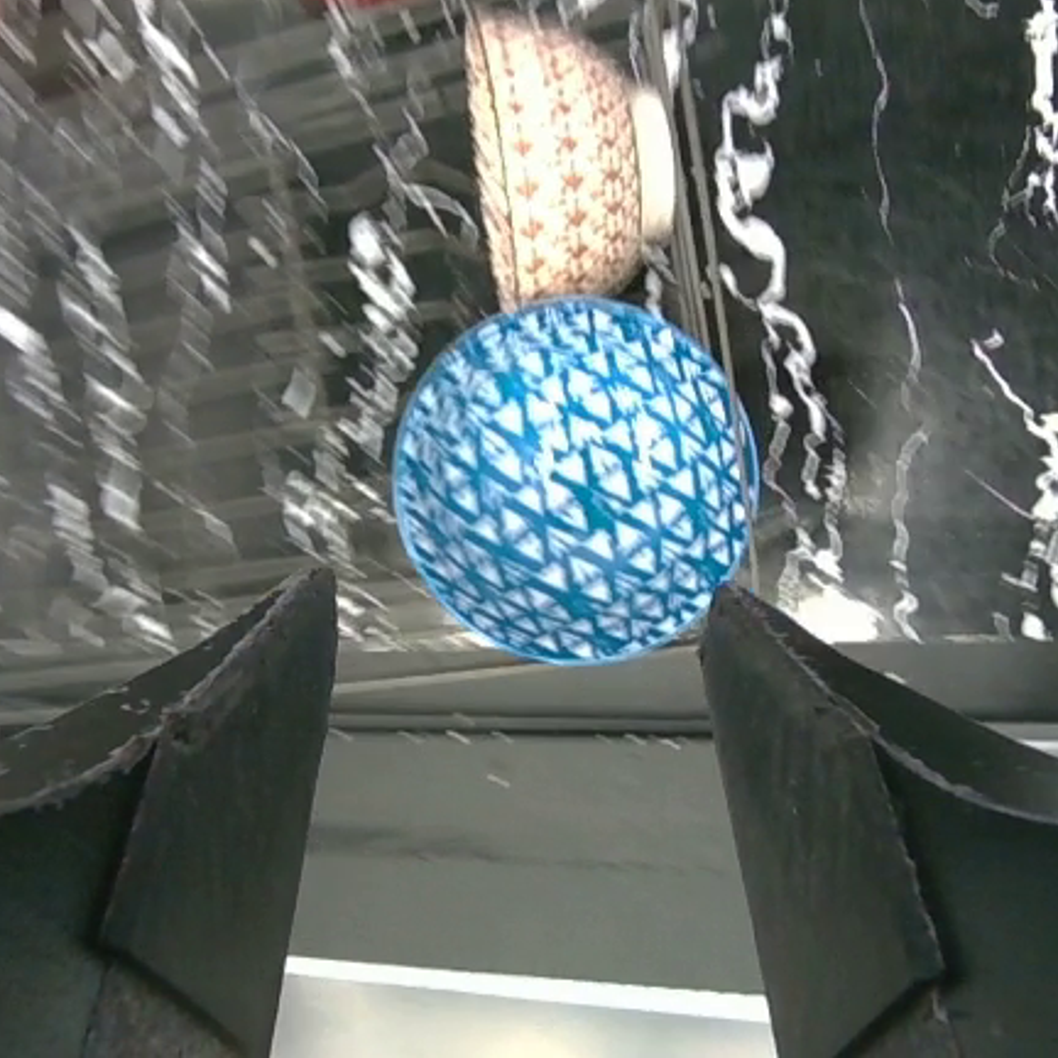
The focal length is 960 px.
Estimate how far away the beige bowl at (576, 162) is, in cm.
32.0
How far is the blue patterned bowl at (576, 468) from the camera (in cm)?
30.5
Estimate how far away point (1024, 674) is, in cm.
39.0
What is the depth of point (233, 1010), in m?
0.099
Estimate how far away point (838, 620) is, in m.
0.408
